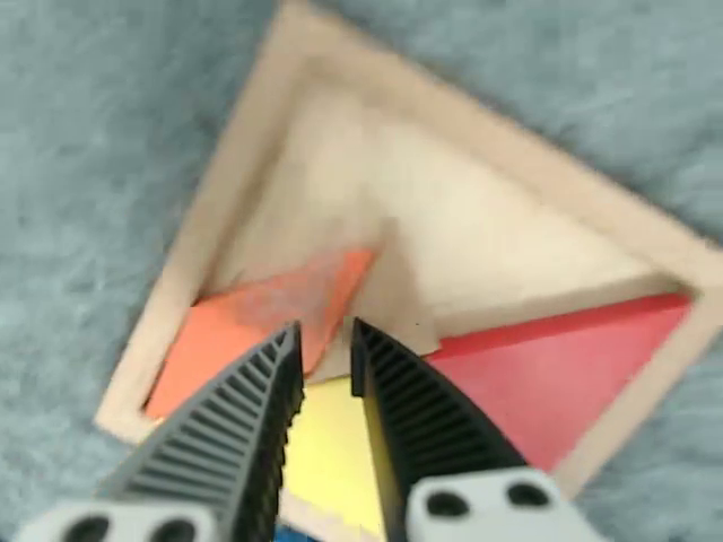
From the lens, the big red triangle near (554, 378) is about 129 mm away.
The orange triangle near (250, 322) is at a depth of 135 mm.
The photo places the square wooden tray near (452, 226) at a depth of 127 mm.
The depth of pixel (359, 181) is 124 mm.
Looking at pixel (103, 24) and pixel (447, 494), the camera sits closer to pixel (447, 494).
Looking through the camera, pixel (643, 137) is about 118 mm away.
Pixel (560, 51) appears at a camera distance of 114 mm.
